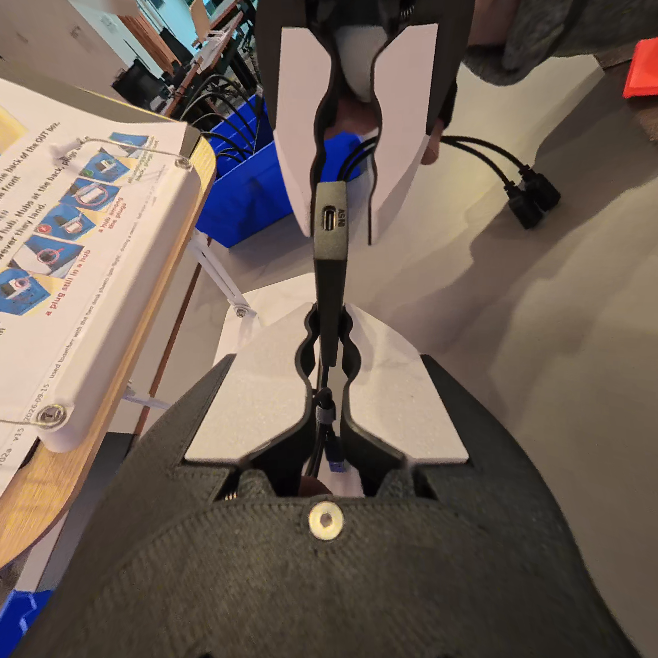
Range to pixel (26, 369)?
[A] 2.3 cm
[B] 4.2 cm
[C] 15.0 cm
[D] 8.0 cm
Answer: C
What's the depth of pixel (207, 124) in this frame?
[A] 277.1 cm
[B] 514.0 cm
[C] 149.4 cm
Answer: A
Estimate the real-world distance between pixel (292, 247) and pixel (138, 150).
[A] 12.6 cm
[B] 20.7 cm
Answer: B
